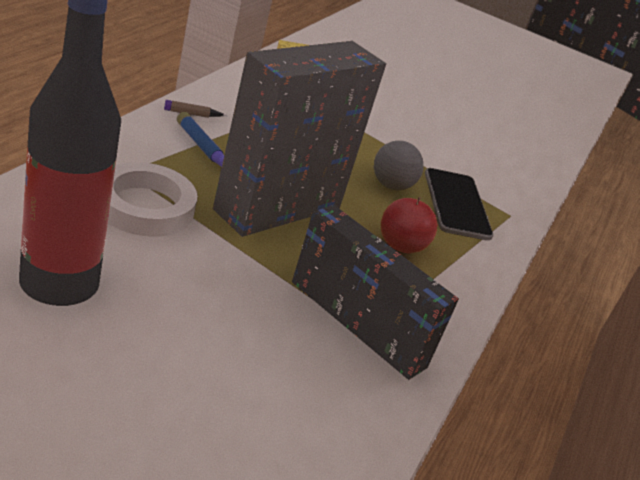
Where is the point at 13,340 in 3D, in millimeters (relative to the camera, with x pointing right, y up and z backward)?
(-273, -89, -745)

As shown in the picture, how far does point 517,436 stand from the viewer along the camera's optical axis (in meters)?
1.73

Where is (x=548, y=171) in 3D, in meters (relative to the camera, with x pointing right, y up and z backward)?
(0.356, 0.107, -1.305)

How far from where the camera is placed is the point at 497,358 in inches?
75.62

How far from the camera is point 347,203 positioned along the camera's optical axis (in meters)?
1.07

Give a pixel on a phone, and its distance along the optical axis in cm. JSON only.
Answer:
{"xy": [458, 204], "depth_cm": 113.0}

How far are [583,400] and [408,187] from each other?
858 mm

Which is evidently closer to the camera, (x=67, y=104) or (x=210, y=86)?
(x=67, y=104)

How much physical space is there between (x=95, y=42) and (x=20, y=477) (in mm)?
344

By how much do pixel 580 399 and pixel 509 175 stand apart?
745 millimetres

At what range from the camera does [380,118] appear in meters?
1.30

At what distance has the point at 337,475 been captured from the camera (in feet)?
2.35

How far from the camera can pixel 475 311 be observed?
0.96 meters

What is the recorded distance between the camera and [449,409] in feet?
2.68

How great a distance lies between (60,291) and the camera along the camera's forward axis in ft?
2.57

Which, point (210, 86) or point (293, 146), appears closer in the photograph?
point (293, 146)

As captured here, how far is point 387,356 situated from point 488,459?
912 millimetres

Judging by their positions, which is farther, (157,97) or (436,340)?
(157,97)
